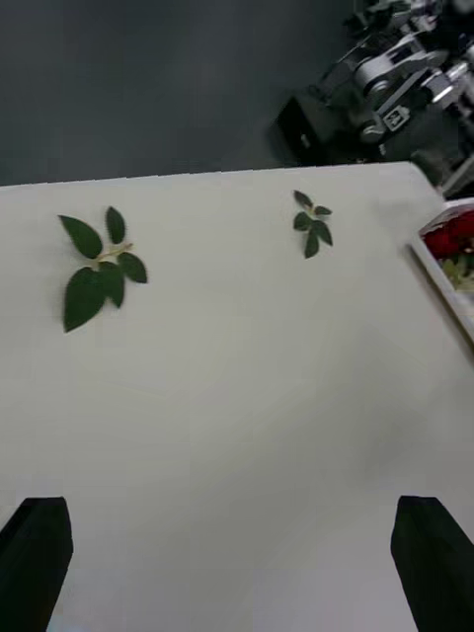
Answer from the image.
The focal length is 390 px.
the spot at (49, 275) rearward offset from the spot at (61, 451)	6.7 cm
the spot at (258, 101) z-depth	257.2 cm
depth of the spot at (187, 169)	189.9 cm
